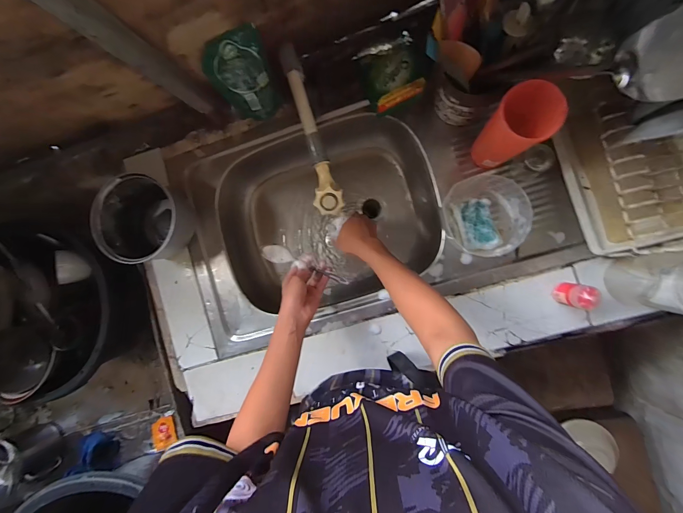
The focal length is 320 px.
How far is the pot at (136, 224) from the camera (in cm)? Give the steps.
Edges: (89, 219), (194, 219)
True size ≈ 21.6 cm
Apparent size = 194 - 89 = 105 px
Distance = focal length * true size / apparent size = 320 * 21.6 / 105 = 65.8 cm
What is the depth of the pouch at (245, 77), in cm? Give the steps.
Edges: (233, 27), (262, 120)
True size ≈ 18.4 cm
Apparent size = sqrt((262 - 233)^2 + (120 - 27)^2) = 97 px
Distance = focal length * true size / apparent size = 320 * 18.4 / 97 = 60.7 cm
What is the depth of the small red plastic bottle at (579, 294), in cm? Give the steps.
Edges: (552, 291), (600, 301)
True size ≈ 8.6 cm
Apparent size = sqrt((600 - 552)^2 + (301 - 291)^2) = 49 px
Distance = focal length * true size / apparent size = 320 * 8.6 / 49 = 56.2 cm
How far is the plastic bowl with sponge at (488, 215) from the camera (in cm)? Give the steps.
Edges: (443, 215), (533, 215)
True size ≈ 16.9 cm
Apparent size = 533 - 443 = 90 px
Distance = focal length * true size / apparent size = 320 * 16.9 / 90 = 60.1 cm
